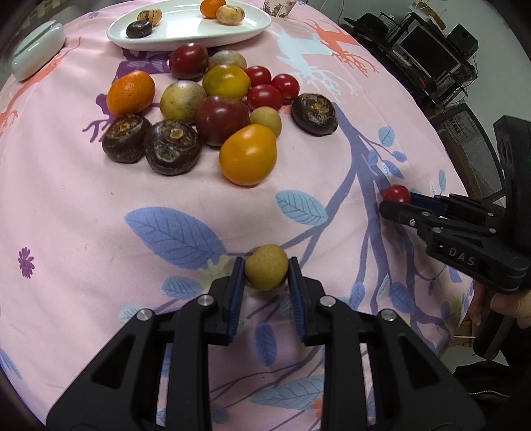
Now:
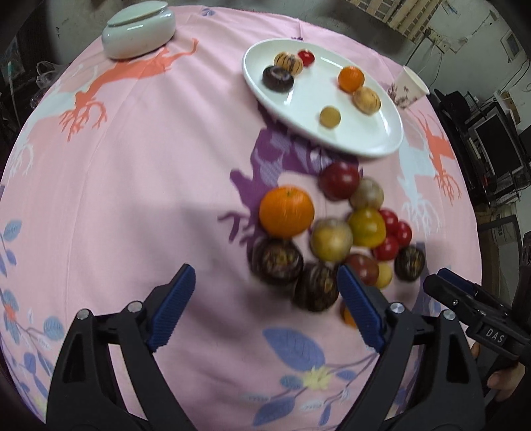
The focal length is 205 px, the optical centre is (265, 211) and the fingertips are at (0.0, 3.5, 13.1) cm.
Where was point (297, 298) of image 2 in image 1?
[150, 163]
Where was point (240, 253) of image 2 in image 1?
[98, 147]
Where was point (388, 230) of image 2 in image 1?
[255, 79]
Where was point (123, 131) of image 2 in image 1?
[27, 115]
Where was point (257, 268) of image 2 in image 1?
[104, 145]
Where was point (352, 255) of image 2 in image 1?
[205, 102]
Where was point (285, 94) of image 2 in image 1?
[146, 36]
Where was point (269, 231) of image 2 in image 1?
[115, 113]
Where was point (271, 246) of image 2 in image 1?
[116, 123]
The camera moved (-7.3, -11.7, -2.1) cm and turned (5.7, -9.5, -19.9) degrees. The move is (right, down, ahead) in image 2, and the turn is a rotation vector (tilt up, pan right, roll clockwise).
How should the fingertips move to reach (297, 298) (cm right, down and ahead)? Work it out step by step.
Match in image 1: (150, 163)
Lens distortion: too large to triangulate
Depth by eye ≈ 15.6 cm
Right of the camera ≈ 2.6 cm
Down from the camera ≈ 7.2 cm
Offset = (right, down, depth) − fingertips = (2.6, 7.2, 15.6) − (0.0, 3.5, 13.1) = (2.6, 3.7, 2.5) cm
Is that point where the fingertips would close? no
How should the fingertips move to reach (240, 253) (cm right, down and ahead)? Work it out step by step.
Match in image 1: (98, 147)
Lens distortion: too large to triangulate
Depth by eye ≈ 17.0 cm
Right of the camera = (x − centre x) × depth ÷ focal length = (240 − 265) × 17.0 ÷ 205 = -2.1 cm
Down from the camera = (y − centre y) × depth ÷ focal length = (253 − 211) × 17.0 ÷ 205 = 3.5 cm
Offset = (right, down, depth) − fingertips = (-2.1, 3.5, 17.0) − (0.0, 3.5, 13.1) = (-2.1, 0.0, 3.9) cm
Is that point where the fingertips would close? no
